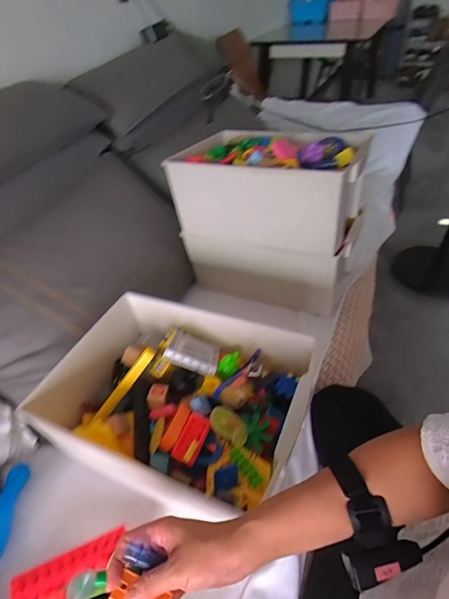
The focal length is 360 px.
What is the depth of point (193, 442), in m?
0.52
